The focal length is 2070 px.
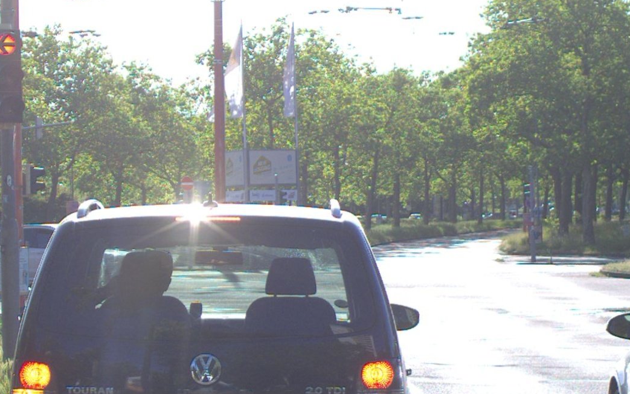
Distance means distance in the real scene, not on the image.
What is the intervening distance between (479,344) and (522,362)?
4.26 meters

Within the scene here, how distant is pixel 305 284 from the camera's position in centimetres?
887

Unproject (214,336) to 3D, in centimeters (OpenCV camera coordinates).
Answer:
(-49, 67, 995)

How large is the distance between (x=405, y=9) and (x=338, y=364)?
28.8 m

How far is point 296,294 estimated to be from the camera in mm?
8077

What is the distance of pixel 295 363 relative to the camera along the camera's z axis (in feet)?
26.3

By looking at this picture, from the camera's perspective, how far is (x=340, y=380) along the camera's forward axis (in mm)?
8007

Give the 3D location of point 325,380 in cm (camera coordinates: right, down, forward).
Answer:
(4, 71, 801)

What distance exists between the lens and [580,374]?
72.3 feet

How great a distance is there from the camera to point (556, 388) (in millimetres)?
20177

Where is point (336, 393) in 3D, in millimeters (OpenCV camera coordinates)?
(83, 744, 7903)

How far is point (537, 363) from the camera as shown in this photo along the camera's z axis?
24208 millimetres

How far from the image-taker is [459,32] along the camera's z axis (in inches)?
1613

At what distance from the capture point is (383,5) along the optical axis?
3656 cm
